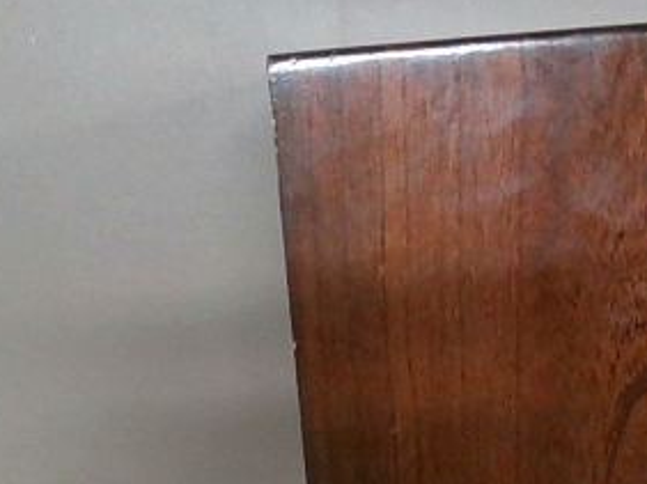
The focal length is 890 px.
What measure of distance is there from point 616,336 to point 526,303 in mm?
38

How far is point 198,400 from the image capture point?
1.878ft

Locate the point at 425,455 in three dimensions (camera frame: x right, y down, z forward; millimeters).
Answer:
(41, 86, 361)

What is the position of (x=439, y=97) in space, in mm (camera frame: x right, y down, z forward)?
(44, -55, 339)

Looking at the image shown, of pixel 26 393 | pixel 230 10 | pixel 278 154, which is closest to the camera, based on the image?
pixel 278 154

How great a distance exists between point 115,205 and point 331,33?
6.73 inches

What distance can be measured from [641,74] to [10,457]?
17.84 inches

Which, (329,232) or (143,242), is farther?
(143,242)

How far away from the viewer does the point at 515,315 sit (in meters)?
0.352

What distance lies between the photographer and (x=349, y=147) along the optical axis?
1.122 ft

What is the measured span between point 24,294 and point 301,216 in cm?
28.6

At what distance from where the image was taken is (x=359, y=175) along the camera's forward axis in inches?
13.53

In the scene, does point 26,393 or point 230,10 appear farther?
point 26,393

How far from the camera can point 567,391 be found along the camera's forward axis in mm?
357

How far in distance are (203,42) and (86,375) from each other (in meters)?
0.223

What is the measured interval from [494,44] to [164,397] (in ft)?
1.108

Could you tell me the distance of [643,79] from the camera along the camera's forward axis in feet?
1.108

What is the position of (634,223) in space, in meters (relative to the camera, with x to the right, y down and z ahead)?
(0.121, -0.007, 0.347)

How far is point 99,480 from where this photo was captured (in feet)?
1.905

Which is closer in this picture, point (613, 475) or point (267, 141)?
point (613, 475)

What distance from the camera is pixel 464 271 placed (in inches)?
13.76

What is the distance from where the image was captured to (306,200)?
34.5cm

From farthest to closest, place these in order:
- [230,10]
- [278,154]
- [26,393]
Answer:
1. [26,393]
2. [230,10]
3. [278,154]
